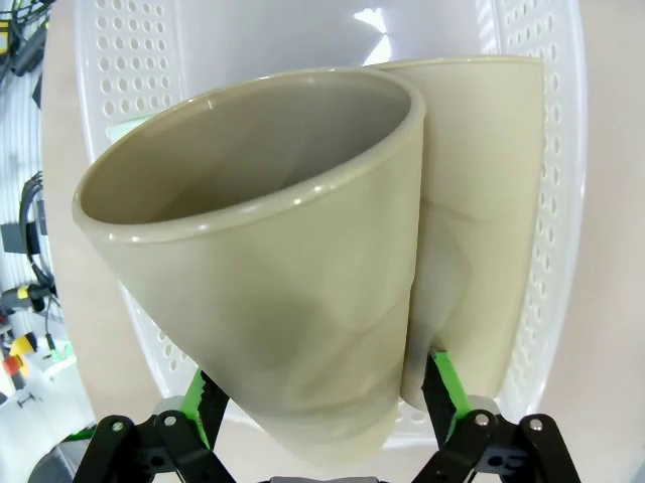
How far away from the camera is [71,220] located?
0.289 metres

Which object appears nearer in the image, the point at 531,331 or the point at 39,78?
the point at 531,331

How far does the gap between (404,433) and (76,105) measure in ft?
1.281

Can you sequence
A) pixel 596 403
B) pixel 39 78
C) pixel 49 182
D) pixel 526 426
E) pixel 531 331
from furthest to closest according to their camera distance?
pixel 39 78, pixel 49 182, pixel 596 403, pixel 531 331, pixel 526 426

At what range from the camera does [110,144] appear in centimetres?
15.8

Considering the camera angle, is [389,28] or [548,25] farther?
[389,28]

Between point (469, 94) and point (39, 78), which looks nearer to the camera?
point (469, 94)

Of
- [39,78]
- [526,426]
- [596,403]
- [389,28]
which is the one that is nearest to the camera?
[526,426]

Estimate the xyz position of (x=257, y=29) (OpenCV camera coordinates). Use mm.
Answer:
(-42, -145, 201)

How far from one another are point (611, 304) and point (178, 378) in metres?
0.287

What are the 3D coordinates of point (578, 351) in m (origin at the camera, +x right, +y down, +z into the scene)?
(0.173, 0.065, 0.199)

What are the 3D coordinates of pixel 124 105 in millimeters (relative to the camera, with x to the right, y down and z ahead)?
(-106, -80, 164)

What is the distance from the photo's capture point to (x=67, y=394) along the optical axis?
0.478 m

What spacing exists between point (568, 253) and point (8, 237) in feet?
2.764

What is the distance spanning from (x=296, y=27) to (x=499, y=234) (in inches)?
6.81

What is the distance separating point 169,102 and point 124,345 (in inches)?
9.11

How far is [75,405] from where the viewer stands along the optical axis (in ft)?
1.601

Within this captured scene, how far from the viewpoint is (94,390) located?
0.353 metres

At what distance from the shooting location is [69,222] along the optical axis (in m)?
0.291

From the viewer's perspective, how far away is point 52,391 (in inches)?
17.98

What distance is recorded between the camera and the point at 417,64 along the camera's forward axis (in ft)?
0.315

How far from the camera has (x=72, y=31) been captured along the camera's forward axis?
23.8cm

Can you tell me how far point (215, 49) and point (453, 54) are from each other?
0.152 metres
